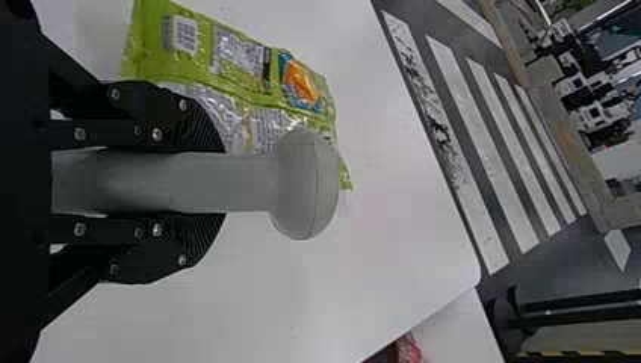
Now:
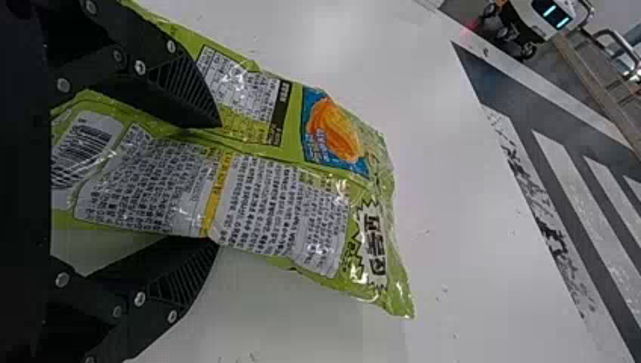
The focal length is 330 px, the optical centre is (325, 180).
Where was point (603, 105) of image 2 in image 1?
[484, 6]
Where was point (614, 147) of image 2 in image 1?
[489, 47]
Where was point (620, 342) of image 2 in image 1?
[480, 202]
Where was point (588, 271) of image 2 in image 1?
[464, 154]
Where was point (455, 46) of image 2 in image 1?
out of view
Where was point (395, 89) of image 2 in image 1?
[322, 28]
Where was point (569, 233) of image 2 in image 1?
[452, 126]
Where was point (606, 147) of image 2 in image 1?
[483, 47]
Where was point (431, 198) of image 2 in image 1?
[355, 111]
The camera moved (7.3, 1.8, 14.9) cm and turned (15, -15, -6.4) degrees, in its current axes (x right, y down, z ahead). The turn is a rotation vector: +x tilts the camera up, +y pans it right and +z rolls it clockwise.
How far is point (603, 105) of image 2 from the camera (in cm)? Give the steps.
In image 1: (484, 6)
Lens distortion: small
Without the rotation = (484, 6) rotated by (-15, 15, 6.4) degrees = (602, 109)
Parallax in y = 109 − 105 = 4 px, too small to triangulate
Depth ≈ 538.8 cm
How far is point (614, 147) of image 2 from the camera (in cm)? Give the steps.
In image 1: (489, 47)
Lens distortion: small
Without the rotation = (489, 47) rotated by (-15, 15, 6.4) degrees = (611, 151)
Parallax in y = 151 − 147 = 4 px, too small to triangulate
Depth ≈ 439.6 cm
